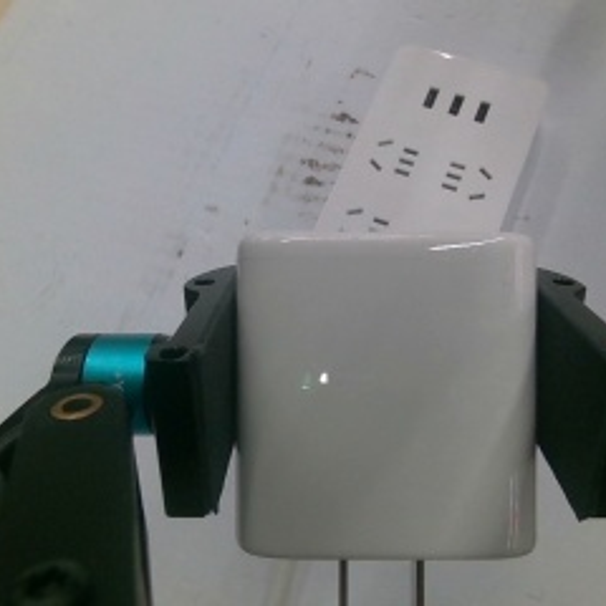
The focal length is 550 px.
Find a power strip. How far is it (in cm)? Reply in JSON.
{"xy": [438, 152], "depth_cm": 28.2}
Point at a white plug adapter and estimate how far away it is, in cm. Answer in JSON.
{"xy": [382, 390], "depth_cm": 9.2}
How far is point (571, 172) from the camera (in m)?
0.302
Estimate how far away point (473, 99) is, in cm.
29.0
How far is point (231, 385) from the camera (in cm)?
9.5
